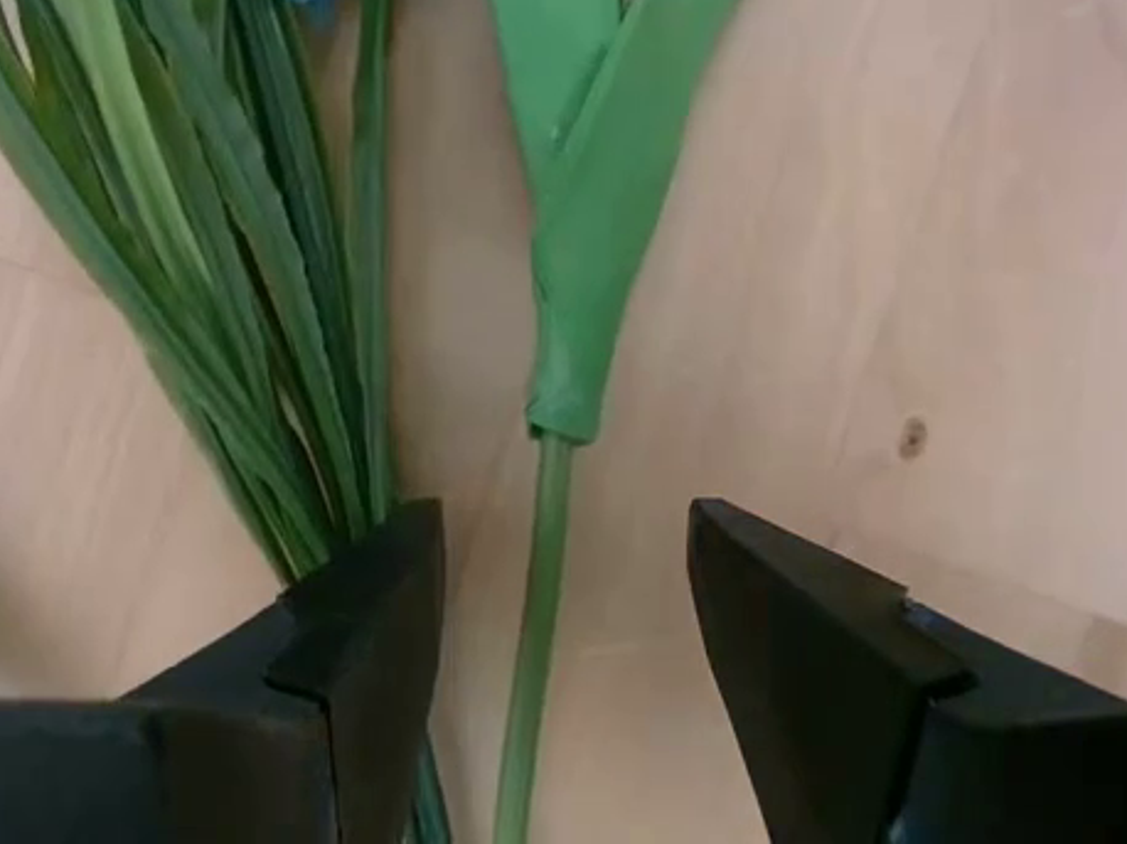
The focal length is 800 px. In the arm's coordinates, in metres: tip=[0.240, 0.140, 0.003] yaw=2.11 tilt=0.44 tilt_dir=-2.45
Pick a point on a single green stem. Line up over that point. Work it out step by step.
Single green stem: pixel (540, 621)
Spot straight below the gripper: (571, 543)
Offset right in the image ≈ -0.004 m
Offset up in the image ≈ -0.011 m
Image right, in the arm's axes = (cos(yaw), sin(yaw)) = (cos(2.11), sin(2.11)) = (-0.513, 0.858)
Image up, in the arm's axes = (-sin(yaw), cos(yaw)) = (-0.858, -0.513)
Move = offset right × image right + offset up × image up = -0.004 × (-0.513, 0.858) + (-0.011) × (-0.858, -0.513) = (0.011, 0.002) m
Target = tip + move = (0.240, 0.140) + (0.011, 0.002) = (0.251, 0.142) m
Distance to move = √(0.011² + 0.002²) = 0.011 m
Lined up already (within 0.02 m)? 0.011 < 0.02, so yes
